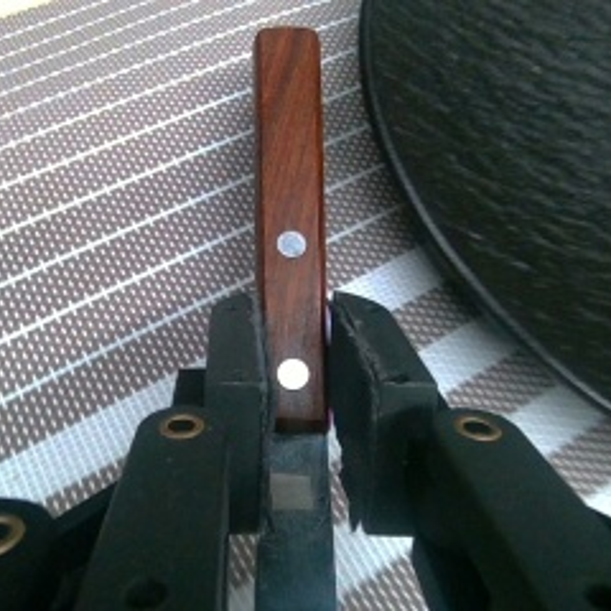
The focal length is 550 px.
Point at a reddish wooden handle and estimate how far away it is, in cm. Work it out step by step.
Location: (288, 232)
Endpoints: (257, 230), (321, 229)
Span in the image = √((321 - 257)² + (230 - 229)²) = 64 px
Actual span ≈ 1.1 cm
Depth = focal length × actual span / span in the image = 550 × 1.1 / 64 = 9.5 cm
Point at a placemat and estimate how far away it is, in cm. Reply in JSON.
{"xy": [42, 141], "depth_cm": 14.6}
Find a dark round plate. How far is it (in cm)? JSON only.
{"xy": [579, 120], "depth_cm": 14.6}
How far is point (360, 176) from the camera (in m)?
0.147
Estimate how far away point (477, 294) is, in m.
0.109
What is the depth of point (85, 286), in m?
0.131
